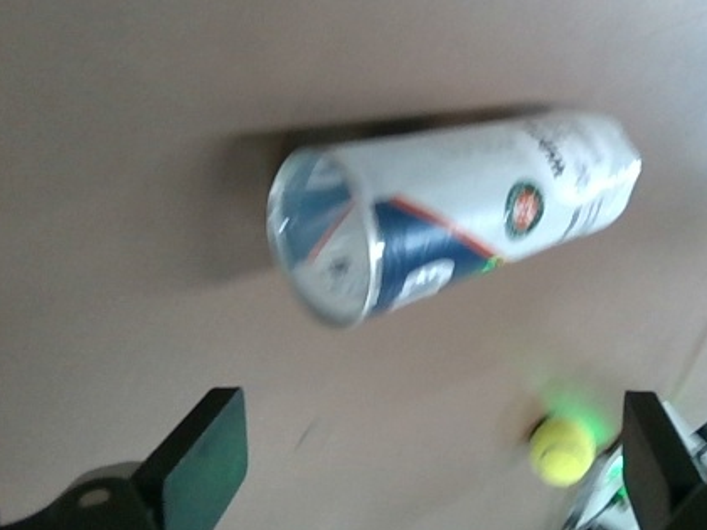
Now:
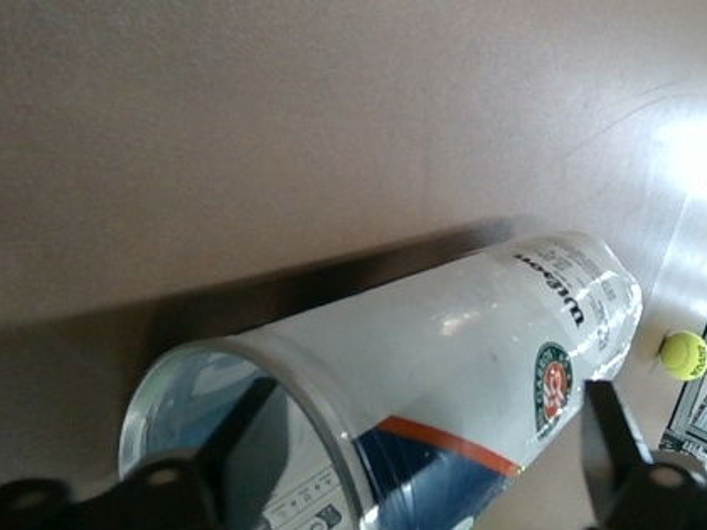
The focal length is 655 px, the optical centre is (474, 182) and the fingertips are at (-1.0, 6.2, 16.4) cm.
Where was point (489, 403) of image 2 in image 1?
[466, 204]
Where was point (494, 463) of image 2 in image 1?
[463, 240]
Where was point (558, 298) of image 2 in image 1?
[543, 157]
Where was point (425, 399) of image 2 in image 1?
[421, 192]
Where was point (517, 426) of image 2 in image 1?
[487, 224]
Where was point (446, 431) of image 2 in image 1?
[431, 213]
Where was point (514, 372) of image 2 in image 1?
[490, 191]
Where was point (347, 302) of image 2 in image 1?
[400, 137]
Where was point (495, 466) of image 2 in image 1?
[464, 242]
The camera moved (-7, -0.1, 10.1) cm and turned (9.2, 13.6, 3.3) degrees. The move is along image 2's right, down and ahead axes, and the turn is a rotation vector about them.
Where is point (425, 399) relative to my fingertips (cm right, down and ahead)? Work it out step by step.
Same point in image 1: (421, 192)
Lens distortion: small
Corrected for the turn = (421, 192) rotated by (-9.2, -13.6, -3.3) degrees = (260, 310)
Shift in x = 260 - 425 = -165 px
Pixels from centre = 260 - 474 = -214 px
Depth = (focal length * move right - pixels from centre * move ahead) / shift = (655 * (-7) - (-214) * 10.1) / (-165) = (-4585 - (-2161.4)) / (-165) = -2423.6 / (-165) = 14.7 cm
Right of the camera = (x - centre x) * depth / focal length = (425 - 474) * 14.7 / 655 = -1.1 cm
Down from the camera = (y - centre y) * depth / focal length = (399 - 182) * 14.7 / 655 = 4.9 cm
Offset = (right, down, depth) - fingertips = (-1.1, 4.9, 14.7) - (-1.0, 6.2, 16.4) = (-0.1, -1.3, -1.7) cm
Is that point where the fingertips would close? maybe
